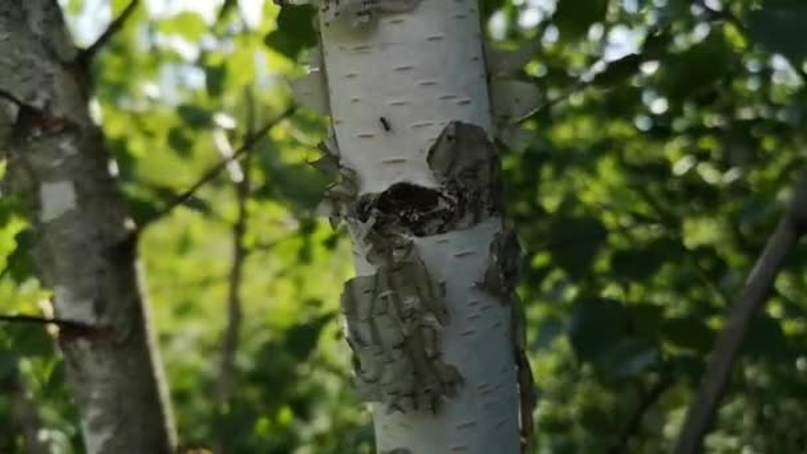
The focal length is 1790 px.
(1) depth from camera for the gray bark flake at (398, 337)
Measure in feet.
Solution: approx. 3.7 ft
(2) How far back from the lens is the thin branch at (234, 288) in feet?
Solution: approx. 7.1 ft
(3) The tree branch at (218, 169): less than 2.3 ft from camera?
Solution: nope
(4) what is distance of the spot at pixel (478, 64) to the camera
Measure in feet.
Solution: approx. 3.8 ft
